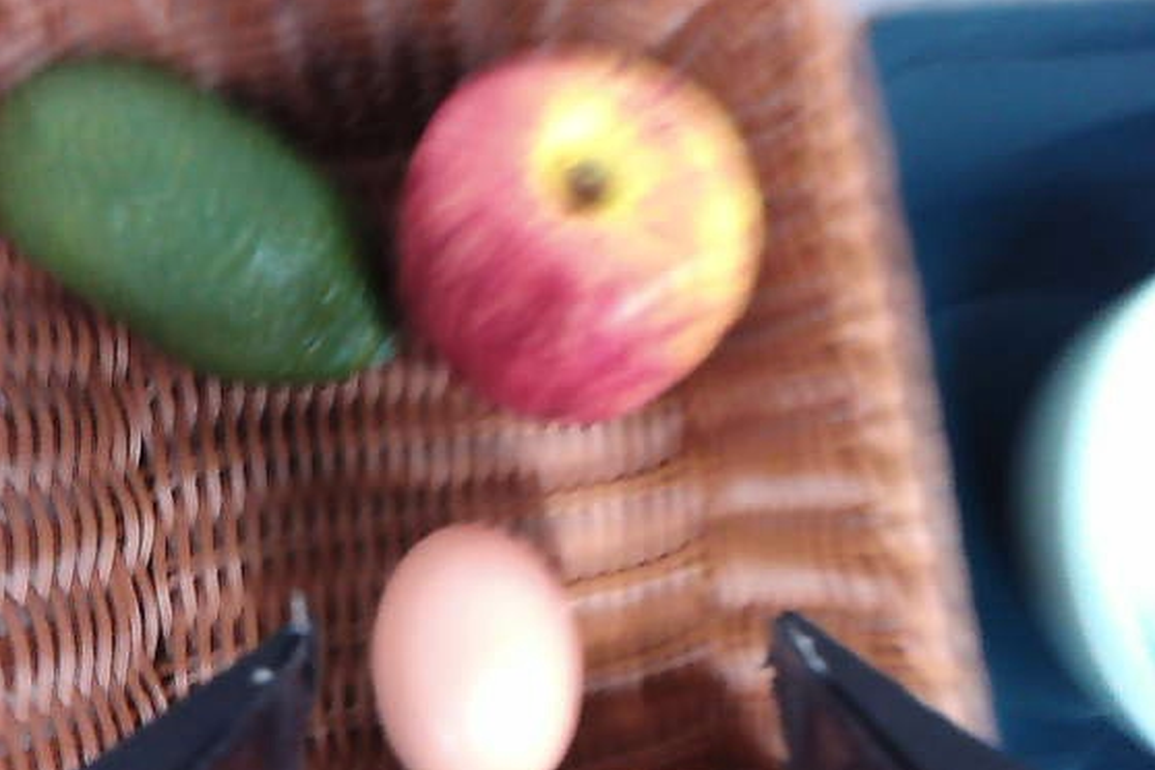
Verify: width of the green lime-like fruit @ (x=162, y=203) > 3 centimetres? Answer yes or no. yes
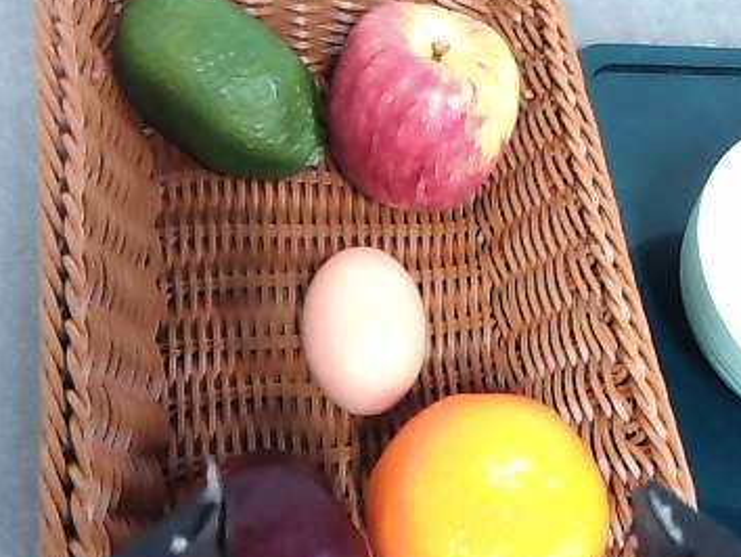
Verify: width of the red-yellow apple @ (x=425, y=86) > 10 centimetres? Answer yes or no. no
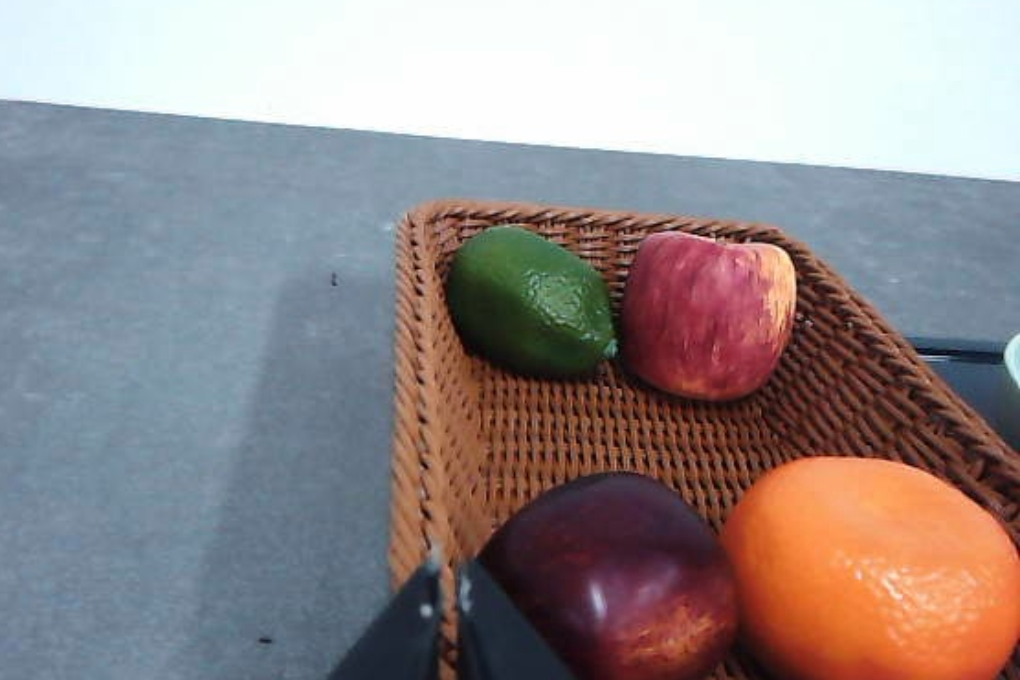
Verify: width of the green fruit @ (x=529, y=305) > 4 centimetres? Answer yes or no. yes
